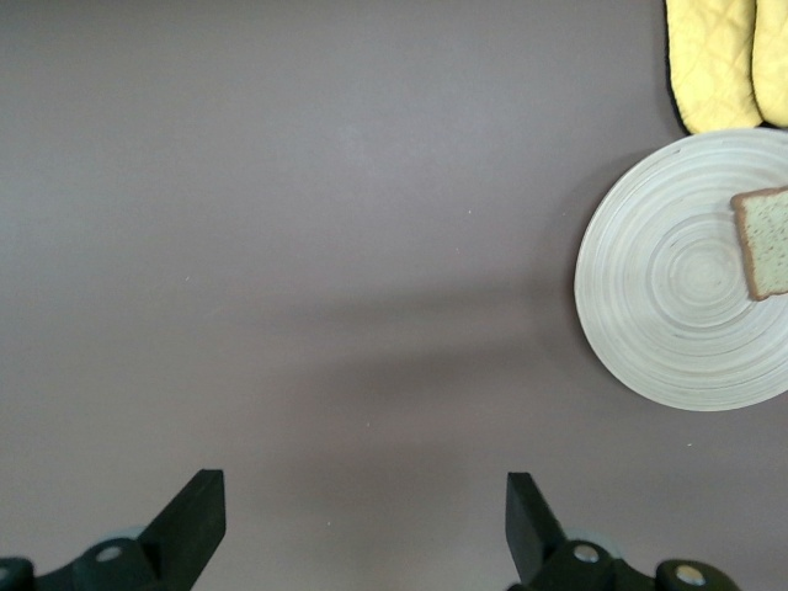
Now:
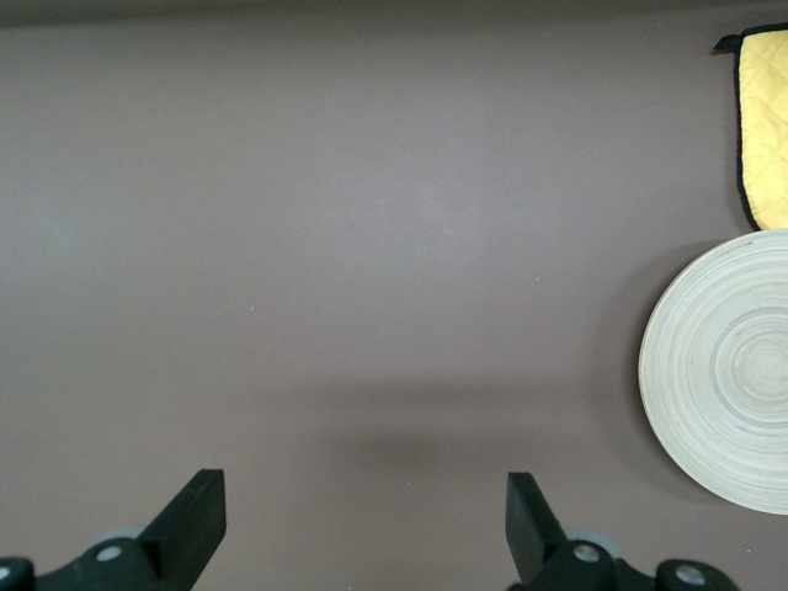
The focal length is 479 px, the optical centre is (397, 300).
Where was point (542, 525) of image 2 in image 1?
on the gripper
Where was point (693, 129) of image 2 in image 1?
[618, 31]
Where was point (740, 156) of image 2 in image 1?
[668, 56]
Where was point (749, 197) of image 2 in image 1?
[678, 100]
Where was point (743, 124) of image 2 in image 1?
[669, 19]
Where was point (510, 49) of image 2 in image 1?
out of view
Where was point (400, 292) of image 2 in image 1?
[332, 242]
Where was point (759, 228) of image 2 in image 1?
[689, 133]
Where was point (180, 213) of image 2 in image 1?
[93, 187]
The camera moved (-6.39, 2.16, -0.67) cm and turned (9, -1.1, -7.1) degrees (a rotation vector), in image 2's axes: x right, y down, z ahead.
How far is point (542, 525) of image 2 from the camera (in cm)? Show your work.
Match in image 1: it moves with the camera, so can't triangulate
Depth by eye ~ 11.8 cm
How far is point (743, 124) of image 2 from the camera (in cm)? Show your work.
Match in image 1: (669, 19)
Lens distortion: small
Corrected for the turn = (669, 19) rotated by (-9, 1.1, 7.1) degrees = (688, 143)
Shift in x = 688 - 743 = -55 px
Pixels from centre = 688 - 397 = 291 px
Depth = (focal length * move right - pixels from centre * move ahead) / shift = (479 * (-6.39) - 291 * (-0.67)) / (-55) = (-3060.81 - (-194.97)) / (-55) = -2865.84 / (-55) = 52.1 cm
